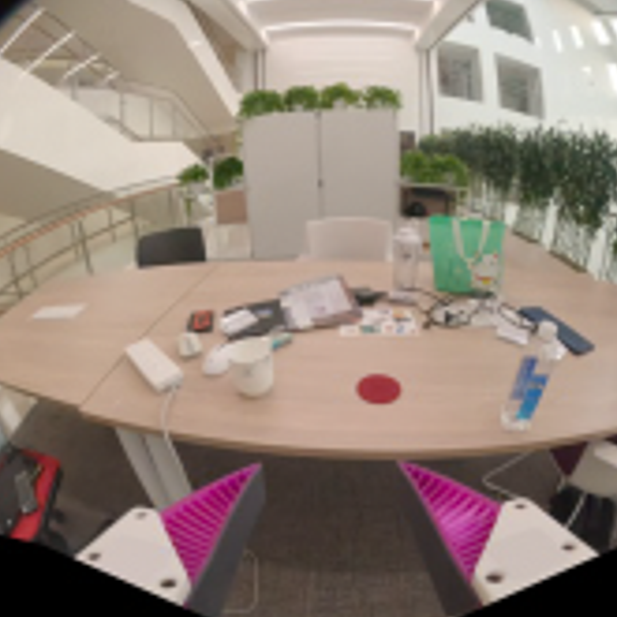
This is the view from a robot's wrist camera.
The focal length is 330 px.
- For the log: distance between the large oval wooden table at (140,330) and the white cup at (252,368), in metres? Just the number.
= 0.55
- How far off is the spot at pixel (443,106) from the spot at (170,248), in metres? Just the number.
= 6.49
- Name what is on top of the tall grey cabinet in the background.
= green plants
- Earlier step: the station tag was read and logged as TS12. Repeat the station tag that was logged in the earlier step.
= TS12
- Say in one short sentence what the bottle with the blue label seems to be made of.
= It seems to be made of clear plastic.
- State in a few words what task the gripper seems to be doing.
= handling items on a cluttered table
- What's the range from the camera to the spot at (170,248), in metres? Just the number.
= 1.84
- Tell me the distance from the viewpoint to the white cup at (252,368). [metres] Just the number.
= 0.61
